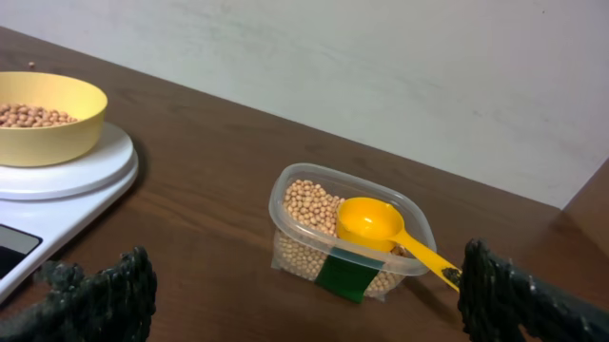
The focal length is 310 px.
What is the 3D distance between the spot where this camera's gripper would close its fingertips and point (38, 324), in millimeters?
62

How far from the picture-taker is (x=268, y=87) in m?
0.590

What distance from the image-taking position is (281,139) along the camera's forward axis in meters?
0.535

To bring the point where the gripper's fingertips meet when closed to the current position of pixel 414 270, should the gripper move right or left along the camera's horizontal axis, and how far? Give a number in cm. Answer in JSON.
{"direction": "right", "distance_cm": 9.4}

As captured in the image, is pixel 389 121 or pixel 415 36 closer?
pixel 415 36

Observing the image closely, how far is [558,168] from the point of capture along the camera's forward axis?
2.052 ft

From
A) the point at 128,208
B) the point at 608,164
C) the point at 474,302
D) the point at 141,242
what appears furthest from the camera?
the point at 608,164

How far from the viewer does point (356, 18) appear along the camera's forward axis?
0.521m

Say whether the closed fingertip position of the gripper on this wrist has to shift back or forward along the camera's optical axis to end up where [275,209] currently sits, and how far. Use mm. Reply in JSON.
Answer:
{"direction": "forward", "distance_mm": 173}

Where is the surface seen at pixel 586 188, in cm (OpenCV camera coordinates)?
(59.2, 4.0, 63.5)

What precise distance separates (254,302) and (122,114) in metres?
0.359

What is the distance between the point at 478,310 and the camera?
0.082 m

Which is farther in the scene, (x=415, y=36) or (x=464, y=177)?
(x=464, y=177)

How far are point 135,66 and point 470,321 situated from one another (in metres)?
0.669

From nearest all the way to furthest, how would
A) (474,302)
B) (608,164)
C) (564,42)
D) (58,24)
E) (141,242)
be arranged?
(474,302), (141,242), (564,42), (58,24), (608,164)

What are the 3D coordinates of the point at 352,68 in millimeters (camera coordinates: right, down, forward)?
(93, -183, 560)

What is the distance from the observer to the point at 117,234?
0.929ft

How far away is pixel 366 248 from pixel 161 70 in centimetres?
53.1

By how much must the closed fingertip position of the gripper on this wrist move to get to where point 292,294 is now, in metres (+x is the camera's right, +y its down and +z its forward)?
(-0.008, 0.080, 0.186)

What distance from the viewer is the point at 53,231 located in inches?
9.56

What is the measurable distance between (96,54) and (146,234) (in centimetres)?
47.5

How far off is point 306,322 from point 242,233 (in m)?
0.113

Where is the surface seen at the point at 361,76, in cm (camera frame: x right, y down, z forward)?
(10.9, -17.1, 56.6)

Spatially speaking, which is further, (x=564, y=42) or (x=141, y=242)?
(x=564, y=42)

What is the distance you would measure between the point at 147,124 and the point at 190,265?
10.45 inches

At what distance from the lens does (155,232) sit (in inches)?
11.70

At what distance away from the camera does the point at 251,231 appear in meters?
0.333
